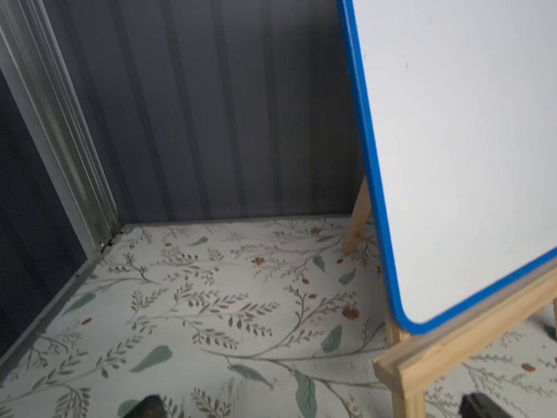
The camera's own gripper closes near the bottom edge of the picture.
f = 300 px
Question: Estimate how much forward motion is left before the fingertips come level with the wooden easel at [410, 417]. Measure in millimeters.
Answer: roughly 47 mm

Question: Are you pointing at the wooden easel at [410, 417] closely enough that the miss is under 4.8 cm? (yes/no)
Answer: no

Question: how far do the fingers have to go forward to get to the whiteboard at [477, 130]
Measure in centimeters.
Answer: roughly 12.3 cm

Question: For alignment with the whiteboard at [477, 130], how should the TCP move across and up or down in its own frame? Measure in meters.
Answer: right: 0.099 m, up: 0.060 m

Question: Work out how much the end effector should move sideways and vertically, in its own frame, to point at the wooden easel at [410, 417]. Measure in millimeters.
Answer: right: 56 mm, down: 74 mm

